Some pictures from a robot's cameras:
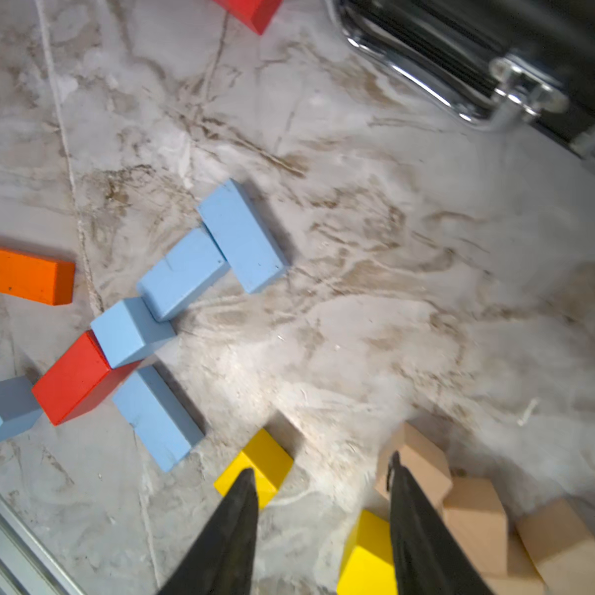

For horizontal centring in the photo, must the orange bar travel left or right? right
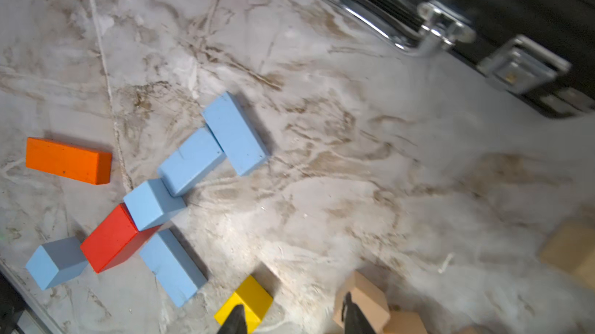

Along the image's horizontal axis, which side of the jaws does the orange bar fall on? left
